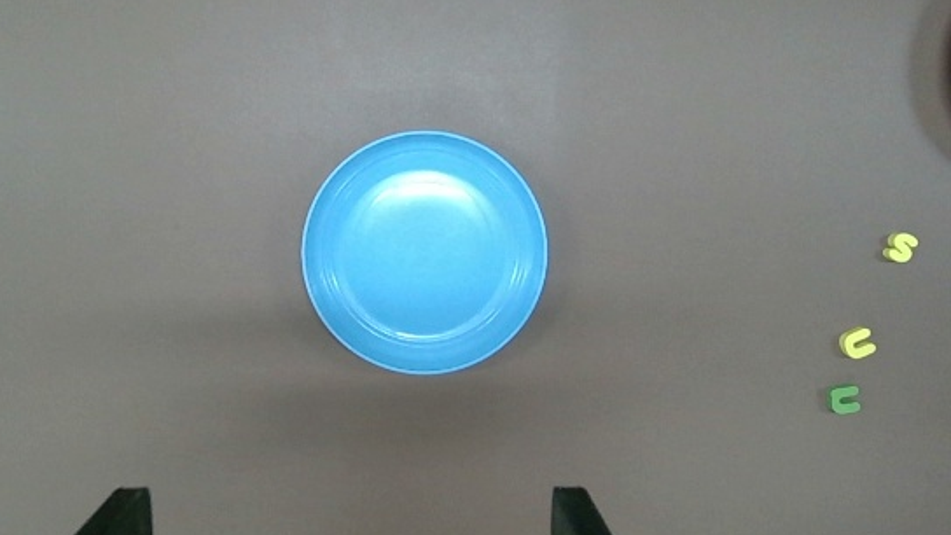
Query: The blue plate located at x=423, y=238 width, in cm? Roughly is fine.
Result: That'd be about 20 cm.
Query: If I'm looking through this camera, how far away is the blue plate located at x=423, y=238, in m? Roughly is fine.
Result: Close to 0.56 m.
